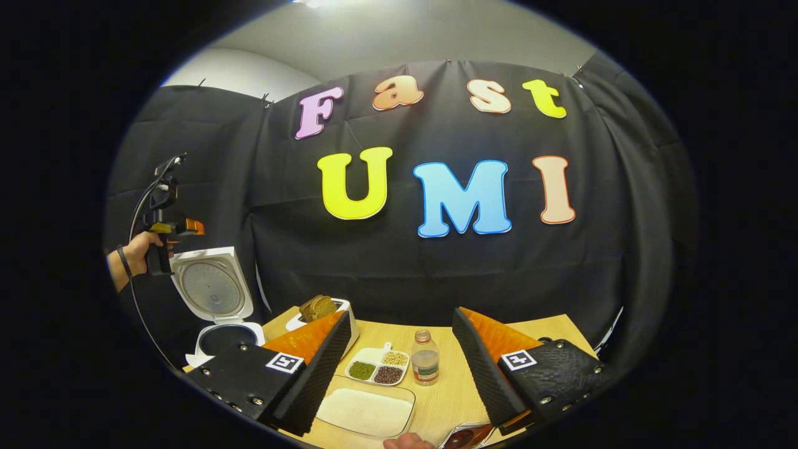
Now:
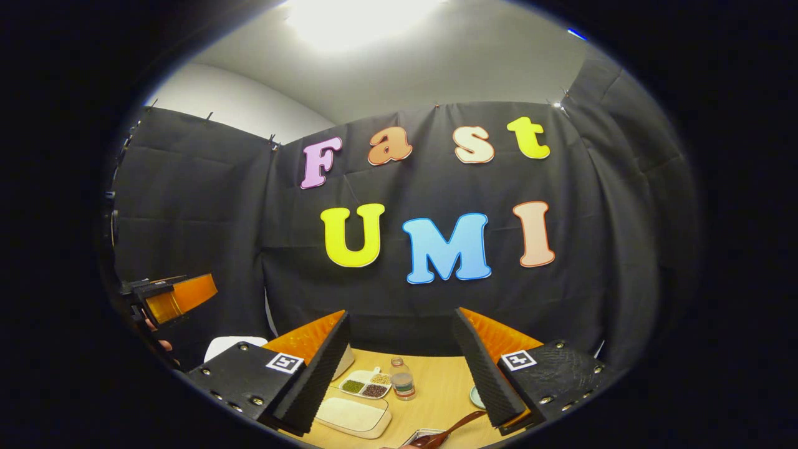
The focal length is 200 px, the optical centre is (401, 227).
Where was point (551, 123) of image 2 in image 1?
[566, 90]
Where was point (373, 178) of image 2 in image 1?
[378, 122]
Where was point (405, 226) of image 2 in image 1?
[416, 170]
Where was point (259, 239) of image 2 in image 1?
[248, 198]
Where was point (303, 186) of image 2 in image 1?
[298, 136]
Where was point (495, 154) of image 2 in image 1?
[512, 107]
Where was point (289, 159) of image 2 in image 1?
[283, 113]
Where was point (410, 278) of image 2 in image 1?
[421, 231]
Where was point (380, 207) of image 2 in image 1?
[387, 150]
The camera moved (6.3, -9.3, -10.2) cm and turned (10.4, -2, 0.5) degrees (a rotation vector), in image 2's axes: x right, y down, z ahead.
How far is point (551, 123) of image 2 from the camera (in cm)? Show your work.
Match in image 1: (566, 90)
Lens distortion: too large to triangulate
Depth by eye ≈ 71.0 cm
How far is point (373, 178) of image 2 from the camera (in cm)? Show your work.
Match in image 1: (378, 122)
Lens distortion: too large to triangulate
Depth by eye ≈ 91.6 cm
